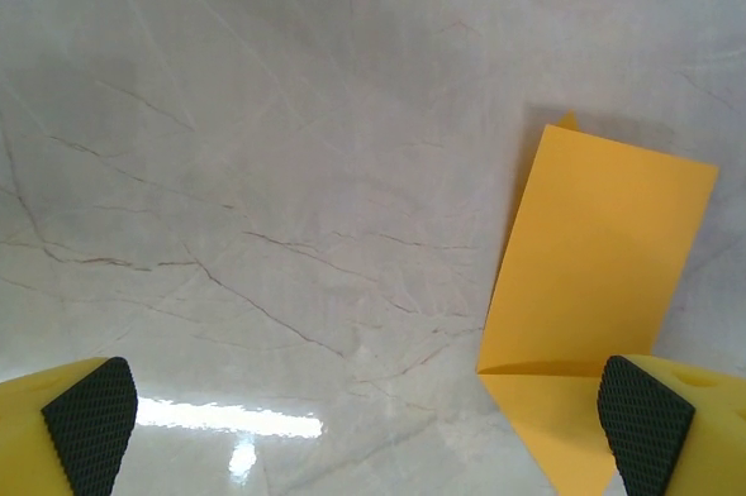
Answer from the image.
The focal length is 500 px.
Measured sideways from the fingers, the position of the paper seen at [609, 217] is 105 millimeters right.
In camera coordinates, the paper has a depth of 211 millimeters.
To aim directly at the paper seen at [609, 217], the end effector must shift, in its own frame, down.
